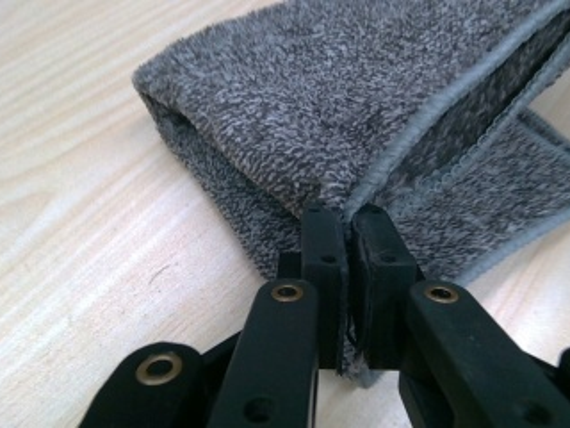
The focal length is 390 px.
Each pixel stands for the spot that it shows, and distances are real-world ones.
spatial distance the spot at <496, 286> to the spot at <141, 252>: 132 mm
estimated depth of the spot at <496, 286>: 136 mm
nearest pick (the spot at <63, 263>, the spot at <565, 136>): the spot at <63, 263>
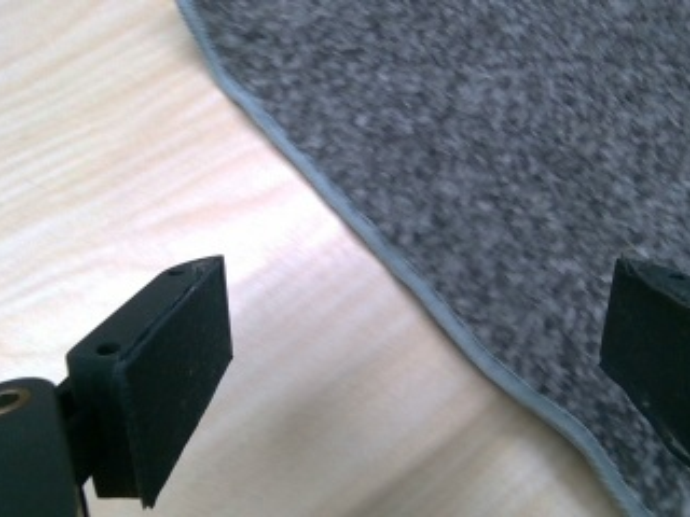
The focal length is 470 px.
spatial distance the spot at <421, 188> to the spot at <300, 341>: 62 mm
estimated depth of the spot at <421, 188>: 151 mm
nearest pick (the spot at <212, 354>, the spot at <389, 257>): the spot at <212, 354>
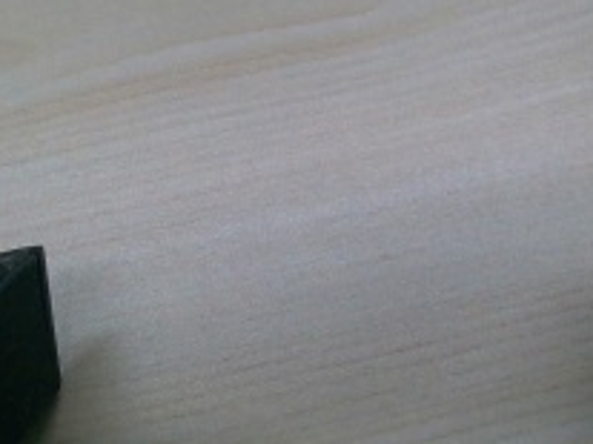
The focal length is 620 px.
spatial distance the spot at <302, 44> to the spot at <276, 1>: 14 mm
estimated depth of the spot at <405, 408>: 97 mm
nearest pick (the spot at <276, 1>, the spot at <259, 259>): the spot at <259, 259>
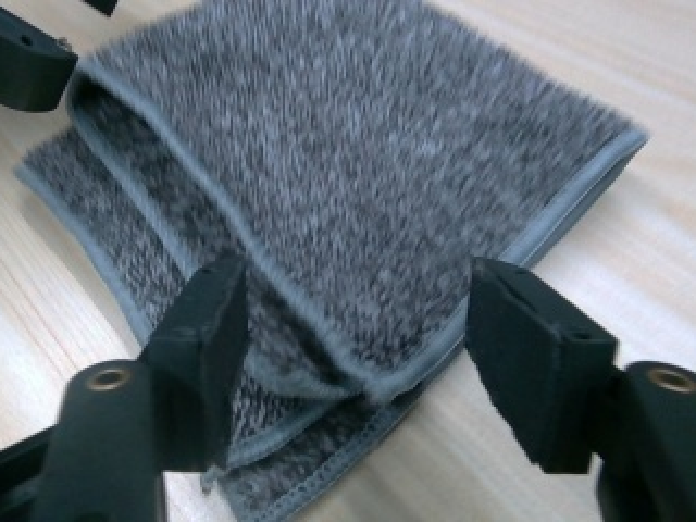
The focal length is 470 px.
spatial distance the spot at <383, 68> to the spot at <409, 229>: 70 mm
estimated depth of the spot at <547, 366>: 72 mm
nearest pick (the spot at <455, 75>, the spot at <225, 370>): the spot at <225, 370>
